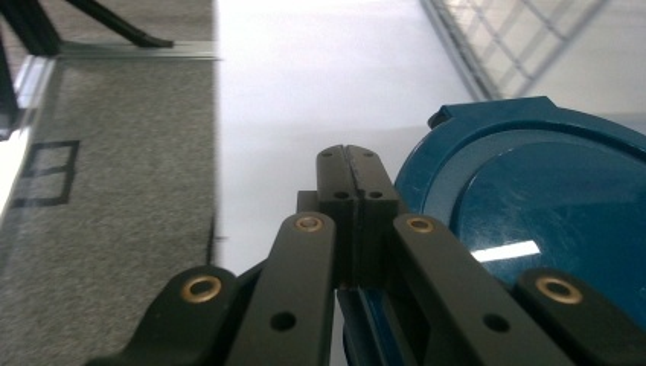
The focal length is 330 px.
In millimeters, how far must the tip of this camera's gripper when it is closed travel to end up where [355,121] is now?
95

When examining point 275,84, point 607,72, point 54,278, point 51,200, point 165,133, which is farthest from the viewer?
point 165,133

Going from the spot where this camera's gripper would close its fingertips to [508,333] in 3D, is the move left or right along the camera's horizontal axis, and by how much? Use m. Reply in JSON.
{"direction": "right", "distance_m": 0.018}

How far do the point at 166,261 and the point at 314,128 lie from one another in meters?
0.678

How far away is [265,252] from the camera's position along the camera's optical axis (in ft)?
0.496

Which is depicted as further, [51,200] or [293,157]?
[51,200]

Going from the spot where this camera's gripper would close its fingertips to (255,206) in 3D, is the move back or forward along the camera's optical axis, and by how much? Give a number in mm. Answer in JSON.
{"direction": "forward", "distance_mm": 49}

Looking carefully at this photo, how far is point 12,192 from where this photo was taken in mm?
763

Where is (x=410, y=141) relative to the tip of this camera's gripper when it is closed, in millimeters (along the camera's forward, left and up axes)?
(85, -42, 27)

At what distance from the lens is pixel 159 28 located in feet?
3.592

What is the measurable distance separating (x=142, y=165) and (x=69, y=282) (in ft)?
1.012

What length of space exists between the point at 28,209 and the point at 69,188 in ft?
0.292

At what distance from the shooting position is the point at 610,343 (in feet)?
0.159

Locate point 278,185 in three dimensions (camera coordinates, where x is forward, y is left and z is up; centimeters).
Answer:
(16.9, 2.3, -0.1)

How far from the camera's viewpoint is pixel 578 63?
0.798 ft

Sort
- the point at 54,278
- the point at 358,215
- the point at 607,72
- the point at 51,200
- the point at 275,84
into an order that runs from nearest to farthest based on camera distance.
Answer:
the point at 358,215
the point at 275,84
the point at 607,72
the point at 54,278
the point at 51,200

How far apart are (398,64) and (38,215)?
2.898 feet

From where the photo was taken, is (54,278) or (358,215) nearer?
(358,215)

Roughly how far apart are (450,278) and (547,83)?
22.8 centimetres

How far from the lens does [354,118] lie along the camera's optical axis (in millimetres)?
199

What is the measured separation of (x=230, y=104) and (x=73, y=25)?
123.3 centimetres

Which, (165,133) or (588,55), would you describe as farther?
(165,133)

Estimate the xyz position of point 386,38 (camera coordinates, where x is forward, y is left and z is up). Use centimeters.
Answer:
(24.6, -4.7, 10.8)

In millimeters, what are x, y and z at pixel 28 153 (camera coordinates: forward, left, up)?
(818, 736, 75)

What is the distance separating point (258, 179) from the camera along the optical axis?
0.169 m

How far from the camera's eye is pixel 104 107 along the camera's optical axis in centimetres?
92.1

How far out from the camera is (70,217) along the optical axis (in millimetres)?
756
